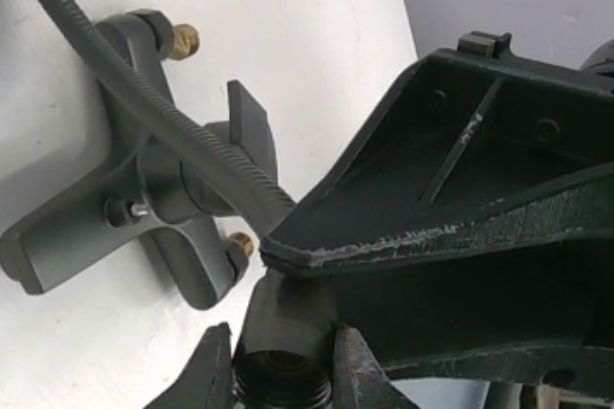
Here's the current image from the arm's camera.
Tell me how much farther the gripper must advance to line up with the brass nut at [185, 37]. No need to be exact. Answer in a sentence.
The brass nut at [185, 37] is 11 inches ahead.
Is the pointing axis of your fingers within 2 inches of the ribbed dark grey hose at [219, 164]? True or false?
True.
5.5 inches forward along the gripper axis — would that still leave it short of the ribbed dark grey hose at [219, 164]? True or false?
False.
